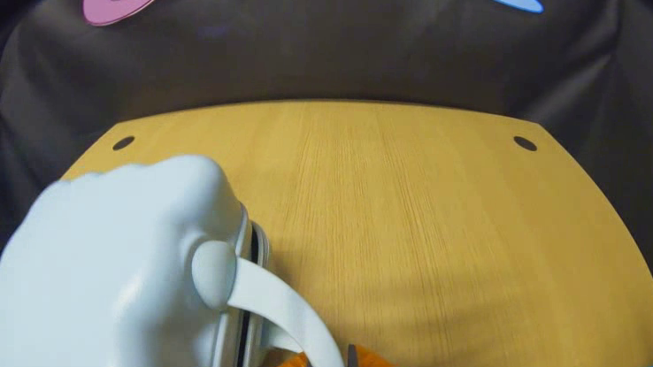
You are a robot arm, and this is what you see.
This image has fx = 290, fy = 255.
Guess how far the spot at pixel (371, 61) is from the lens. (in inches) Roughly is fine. 20
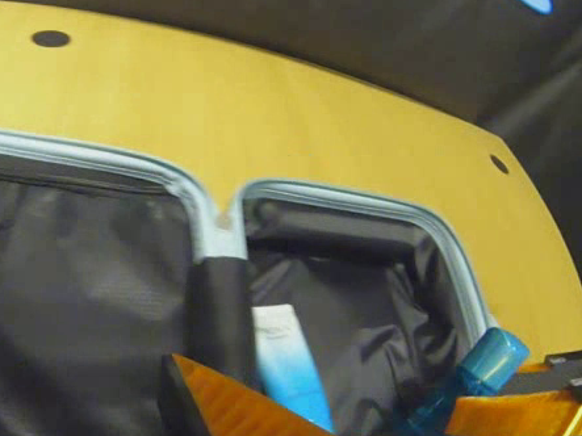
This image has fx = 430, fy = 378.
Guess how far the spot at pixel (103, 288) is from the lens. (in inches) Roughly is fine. 9
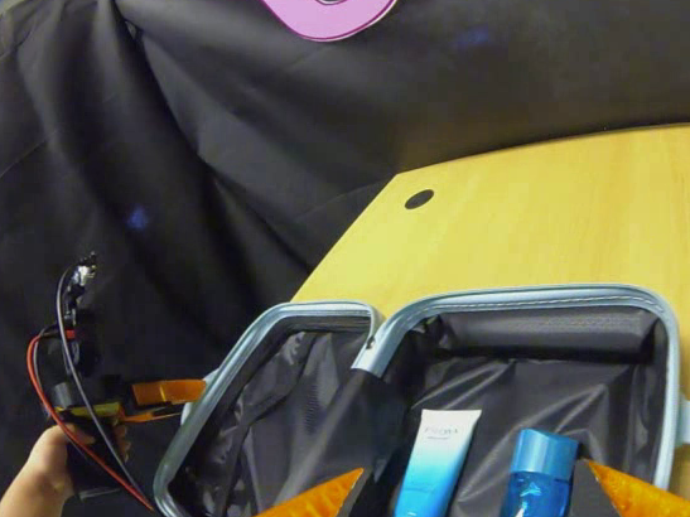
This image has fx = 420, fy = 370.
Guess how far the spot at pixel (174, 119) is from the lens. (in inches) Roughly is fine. 33
